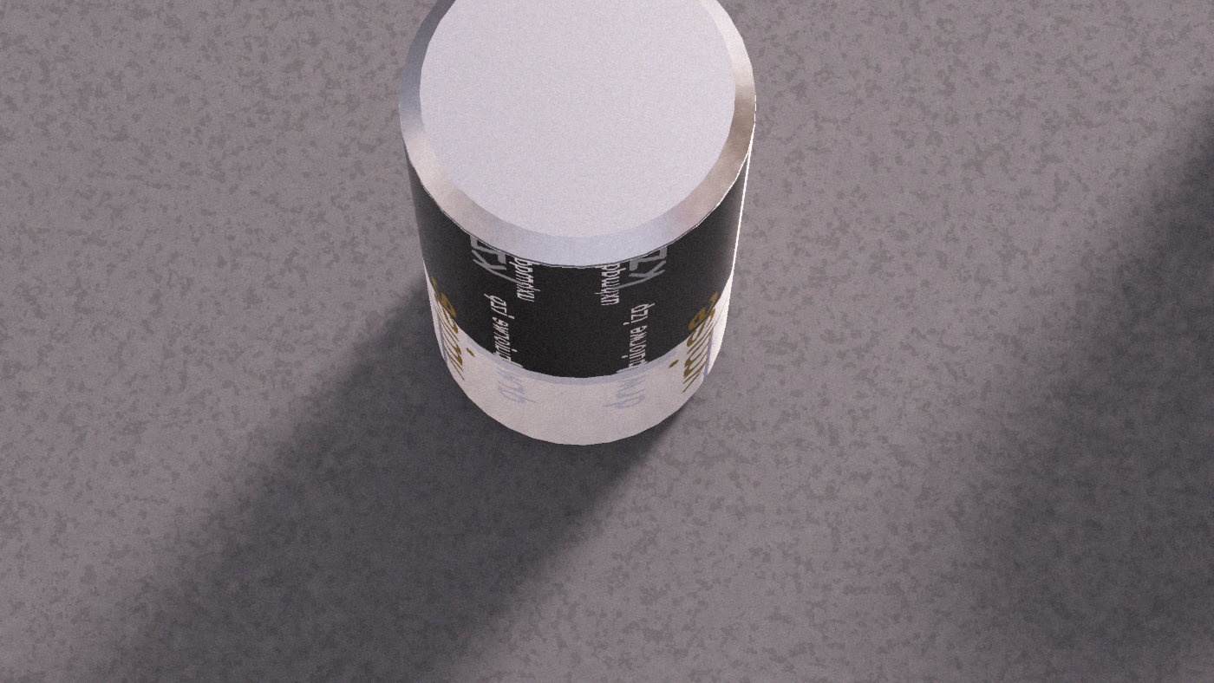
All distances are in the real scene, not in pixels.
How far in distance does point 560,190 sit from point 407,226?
0.13m

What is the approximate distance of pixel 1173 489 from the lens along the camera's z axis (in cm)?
59.2

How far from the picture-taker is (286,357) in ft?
1.97

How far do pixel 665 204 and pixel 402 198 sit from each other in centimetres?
14.4

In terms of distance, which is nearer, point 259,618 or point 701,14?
point 701,14

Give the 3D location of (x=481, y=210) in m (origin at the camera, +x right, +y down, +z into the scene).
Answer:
(-0.023, -0.024, 0.482)

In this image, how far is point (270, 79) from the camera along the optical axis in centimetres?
62.3

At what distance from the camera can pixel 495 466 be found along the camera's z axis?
593 millimetres

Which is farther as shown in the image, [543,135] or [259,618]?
[259,618]

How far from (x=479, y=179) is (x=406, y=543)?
0.423 ft

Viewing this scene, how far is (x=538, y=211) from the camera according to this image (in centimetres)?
48.2

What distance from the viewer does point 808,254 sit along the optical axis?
610 millimetres

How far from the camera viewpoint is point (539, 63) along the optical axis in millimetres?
491

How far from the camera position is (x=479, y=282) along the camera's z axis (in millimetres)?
508

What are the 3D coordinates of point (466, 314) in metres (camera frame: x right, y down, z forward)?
(-0.028, -0.005, 0.534)

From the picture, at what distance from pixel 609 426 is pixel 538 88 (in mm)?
111

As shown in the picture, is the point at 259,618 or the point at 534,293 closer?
the point at 534,293

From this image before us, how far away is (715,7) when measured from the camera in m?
0.50

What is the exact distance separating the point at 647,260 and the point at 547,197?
0.072 ft

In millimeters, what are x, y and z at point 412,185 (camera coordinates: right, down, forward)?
(-37, -30, 507)

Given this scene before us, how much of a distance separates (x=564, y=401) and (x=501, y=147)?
0.293 ft
